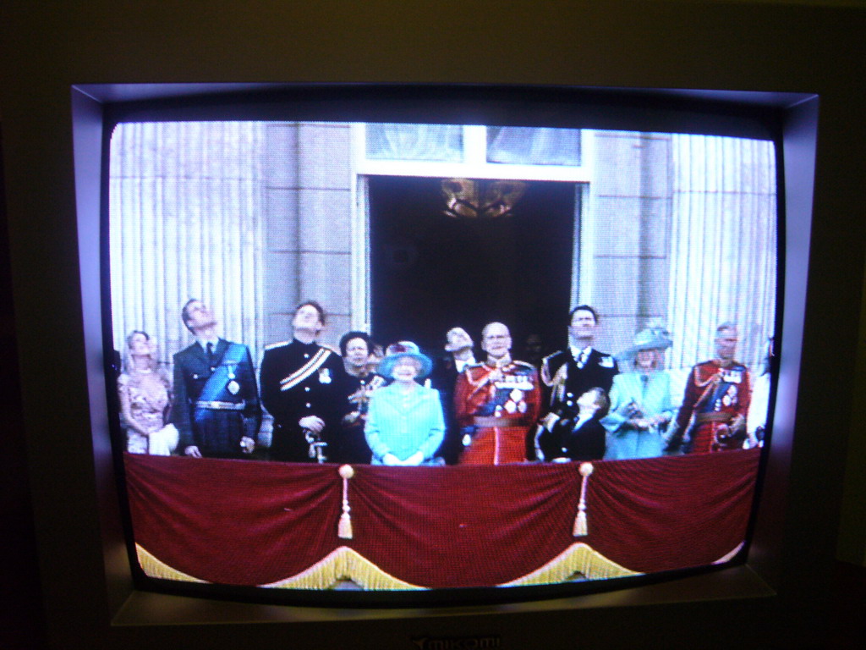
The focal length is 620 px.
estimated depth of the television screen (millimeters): 287
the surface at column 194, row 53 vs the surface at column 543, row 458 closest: surface at column 194, row 53
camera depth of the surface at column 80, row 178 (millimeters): 270
